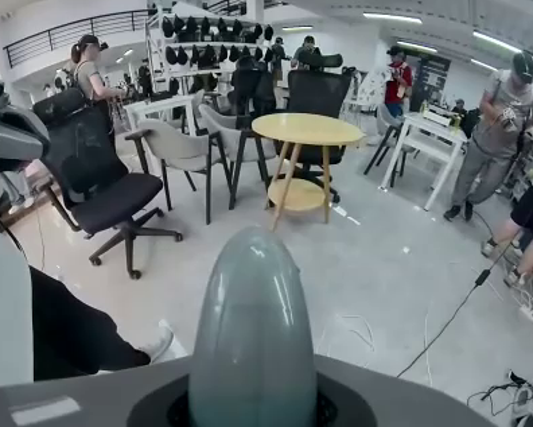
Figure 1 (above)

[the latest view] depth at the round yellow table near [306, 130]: 99 centimeters
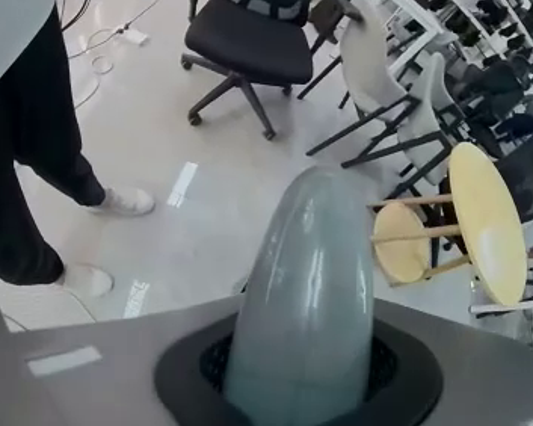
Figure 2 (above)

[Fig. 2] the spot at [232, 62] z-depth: 68 centimeters
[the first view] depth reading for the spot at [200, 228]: 143 centimeters
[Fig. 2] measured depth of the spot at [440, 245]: 139 centimeters
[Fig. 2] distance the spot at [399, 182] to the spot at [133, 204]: 156 centimeters
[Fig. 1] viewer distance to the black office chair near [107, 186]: 112 centimeters
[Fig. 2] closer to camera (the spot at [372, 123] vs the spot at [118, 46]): the spot at [118, 46]
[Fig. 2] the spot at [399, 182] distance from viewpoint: 141 centimeters
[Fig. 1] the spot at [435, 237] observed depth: 141 centimeters
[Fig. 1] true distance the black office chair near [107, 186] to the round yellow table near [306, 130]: 124 centimeters
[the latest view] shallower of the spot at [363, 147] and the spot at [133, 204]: the spot at [133, 204]
